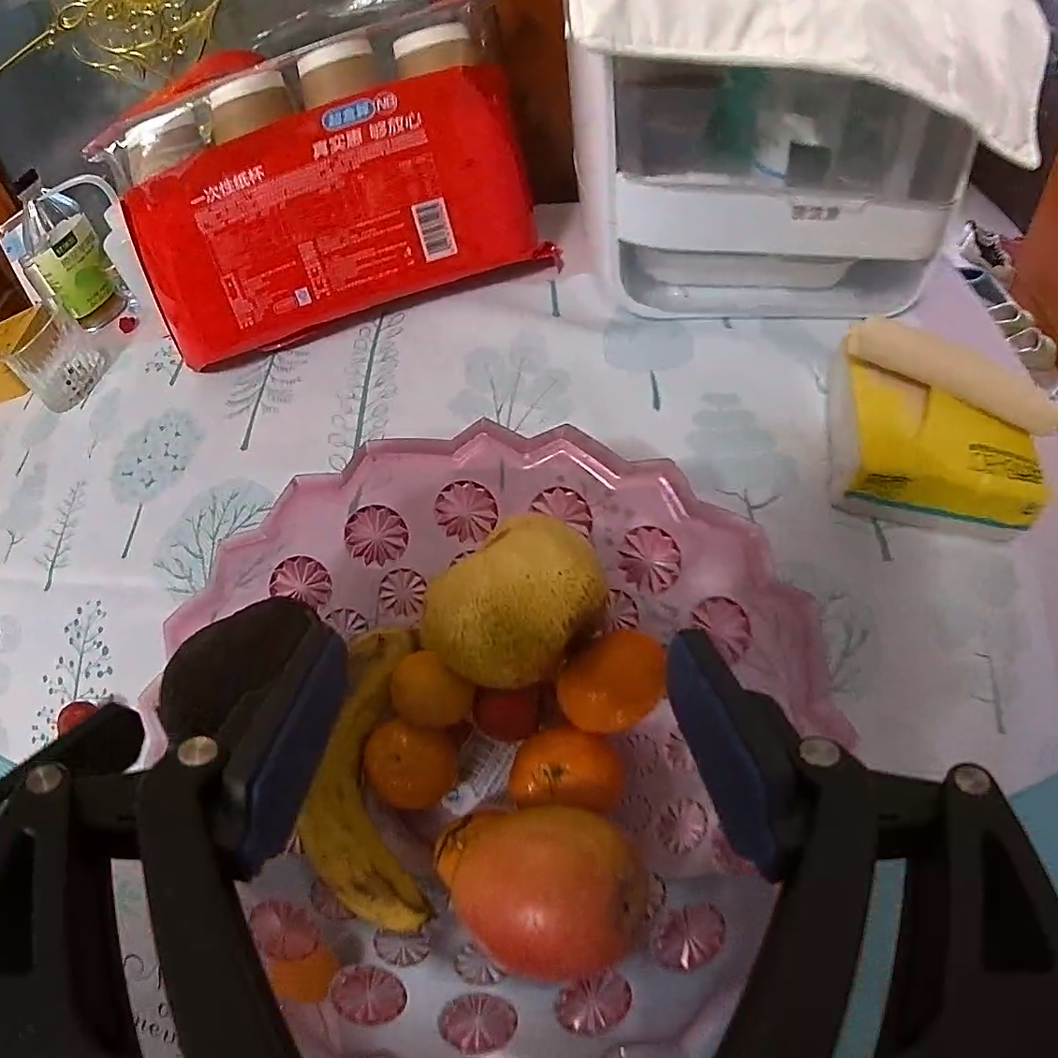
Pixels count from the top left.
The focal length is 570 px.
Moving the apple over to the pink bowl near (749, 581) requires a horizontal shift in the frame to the right.
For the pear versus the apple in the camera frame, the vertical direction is up.
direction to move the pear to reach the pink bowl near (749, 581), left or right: right
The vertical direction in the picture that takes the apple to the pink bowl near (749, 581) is up.
